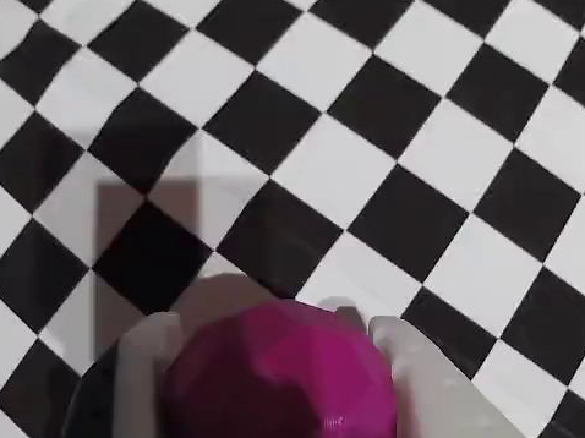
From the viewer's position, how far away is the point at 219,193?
147 millimetres

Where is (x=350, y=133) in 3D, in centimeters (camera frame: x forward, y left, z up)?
(15.0, -1.3, 1.9)

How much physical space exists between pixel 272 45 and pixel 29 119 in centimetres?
6.3

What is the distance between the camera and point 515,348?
0.134 m

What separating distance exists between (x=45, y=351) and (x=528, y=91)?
0.128 meters

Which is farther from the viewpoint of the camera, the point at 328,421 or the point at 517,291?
the point at 517,291

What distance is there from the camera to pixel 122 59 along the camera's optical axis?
0.517 ft

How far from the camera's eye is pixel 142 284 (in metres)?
0.142

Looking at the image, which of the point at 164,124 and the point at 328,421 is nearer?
the point at 328,421

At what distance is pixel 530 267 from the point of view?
0.139 meters

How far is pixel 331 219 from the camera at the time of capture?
144mm

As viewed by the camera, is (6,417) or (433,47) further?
(433,47)

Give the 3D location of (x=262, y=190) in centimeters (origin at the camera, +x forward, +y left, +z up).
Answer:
(14.7, 0.7, 0.6)

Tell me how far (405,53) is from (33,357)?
11.2 cm

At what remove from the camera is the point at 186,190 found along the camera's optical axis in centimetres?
14.7

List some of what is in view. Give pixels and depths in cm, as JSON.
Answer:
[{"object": "pink ball", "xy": [282, 412], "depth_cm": 9.1}]

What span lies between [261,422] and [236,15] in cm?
10.6

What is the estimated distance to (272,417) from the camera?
0.297ft
